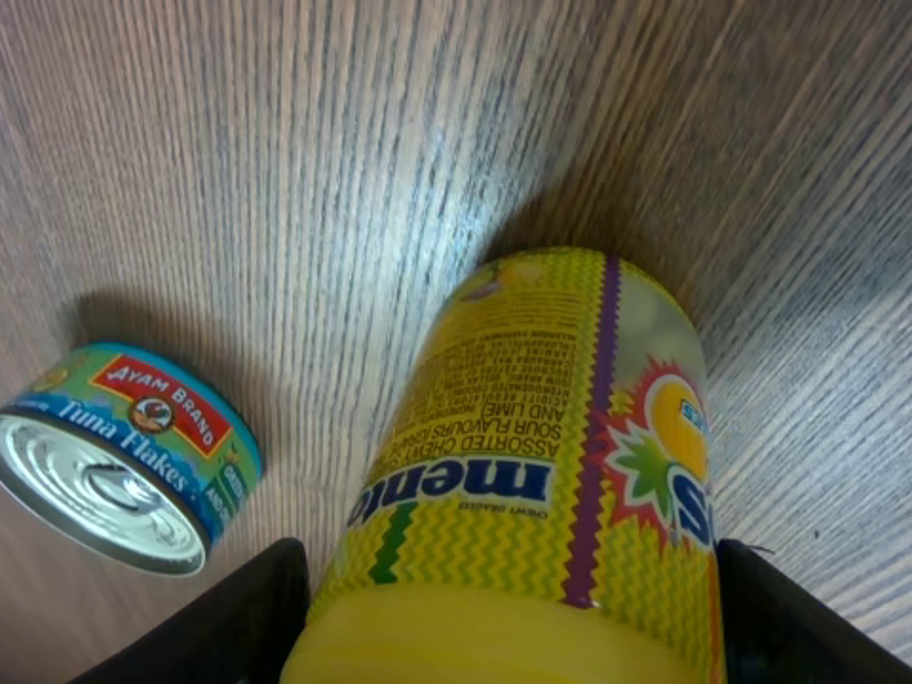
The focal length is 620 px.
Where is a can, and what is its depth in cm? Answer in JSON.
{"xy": [120, 449], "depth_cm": 16.1}
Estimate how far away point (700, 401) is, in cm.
10.8
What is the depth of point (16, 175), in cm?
15.6
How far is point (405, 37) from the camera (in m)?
0.106
